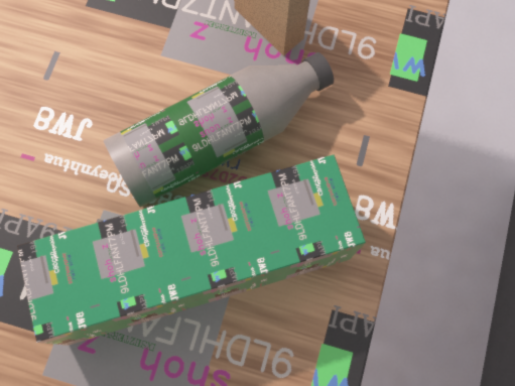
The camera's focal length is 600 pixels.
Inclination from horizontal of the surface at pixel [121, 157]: 1 degree
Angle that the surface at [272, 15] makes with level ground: 90 degrees
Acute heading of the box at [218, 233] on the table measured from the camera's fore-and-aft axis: 71 degrees
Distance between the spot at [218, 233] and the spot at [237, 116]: 0.099 metres
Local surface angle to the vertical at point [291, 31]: 0 degrees
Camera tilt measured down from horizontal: 74 degrees
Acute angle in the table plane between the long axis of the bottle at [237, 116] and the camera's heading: 58 degrees
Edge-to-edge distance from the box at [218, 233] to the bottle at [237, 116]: 0.016 metres
